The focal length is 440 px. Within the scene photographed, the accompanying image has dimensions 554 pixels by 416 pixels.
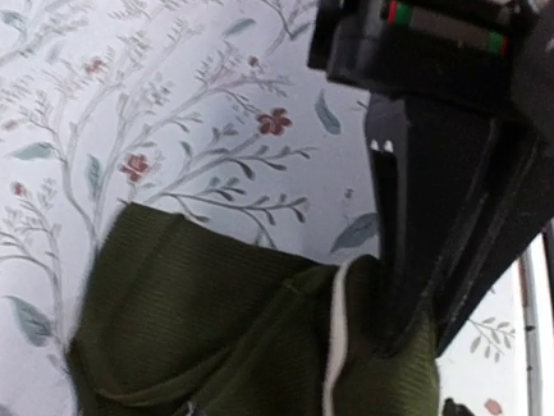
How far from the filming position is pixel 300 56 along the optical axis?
0.806ft

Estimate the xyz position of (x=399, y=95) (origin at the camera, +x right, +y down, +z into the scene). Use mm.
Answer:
(27, -25, 93)

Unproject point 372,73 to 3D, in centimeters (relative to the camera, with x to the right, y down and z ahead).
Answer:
(2.1, -2.9, 9.0)

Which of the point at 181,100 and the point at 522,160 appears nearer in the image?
the point at 522,160

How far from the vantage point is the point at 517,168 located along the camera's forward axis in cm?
9.5

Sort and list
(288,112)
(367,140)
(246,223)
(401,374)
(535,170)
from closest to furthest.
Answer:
(535,170) → (401,374) → (367,140) → (246,223) → (288,112)

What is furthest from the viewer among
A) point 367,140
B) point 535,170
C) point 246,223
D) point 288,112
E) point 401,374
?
point 288,112

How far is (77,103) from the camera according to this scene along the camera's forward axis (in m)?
0.23

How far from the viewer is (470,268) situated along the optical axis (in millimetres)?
111

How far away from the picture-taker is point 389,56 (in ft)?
0.29

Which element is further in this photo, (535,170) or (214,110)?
(214,110)

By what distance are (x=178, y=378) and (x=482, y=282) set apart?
0.372ft

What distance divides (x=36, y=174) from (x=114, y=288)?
84 mm

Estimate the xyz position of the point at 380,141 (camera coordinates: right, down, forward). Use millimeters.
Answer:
(32, -21, 133)

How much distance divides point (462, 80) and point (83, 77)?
22.6cm

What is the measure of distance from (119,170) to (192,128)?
0.141 ft

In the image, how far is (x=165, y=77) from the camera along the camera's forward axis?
0.781 feet

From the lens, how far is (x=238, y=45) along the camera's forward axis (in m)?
0.25

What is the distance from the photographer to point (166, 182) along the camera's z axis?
203mm

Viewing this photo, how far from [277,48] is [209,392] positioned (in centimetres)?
19.2

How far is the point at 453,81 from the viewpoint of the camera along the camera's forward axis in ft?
0.29

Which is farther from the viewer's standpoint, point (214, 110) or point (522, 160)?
point (214, 110)

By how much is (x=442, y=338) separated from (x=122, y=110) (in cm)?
19.3
